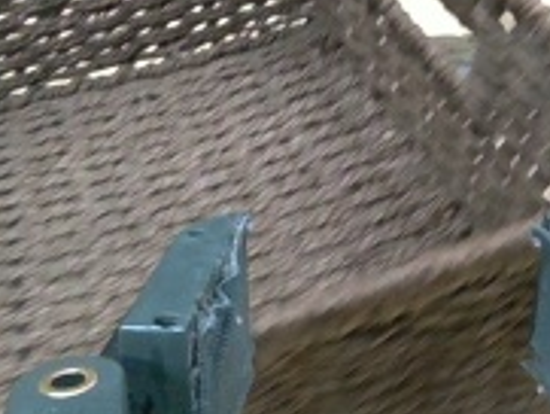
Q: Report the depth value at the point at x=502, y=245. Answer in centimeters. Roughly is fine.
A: 15 centimeters
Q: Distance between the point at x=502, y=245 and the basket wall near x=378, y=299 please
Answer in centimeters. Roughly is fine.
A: 3 centimeters
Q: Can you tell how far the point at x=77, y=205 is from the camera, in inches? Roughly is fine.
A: 12 inches
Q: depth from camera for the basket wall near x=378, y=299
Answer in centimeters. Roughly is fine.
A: 15 centimeters
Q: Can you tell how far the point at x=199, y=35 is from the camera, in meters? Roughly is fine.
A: 0.36 meters
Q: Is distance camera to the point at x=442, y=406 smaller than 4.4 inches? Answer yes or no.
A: No
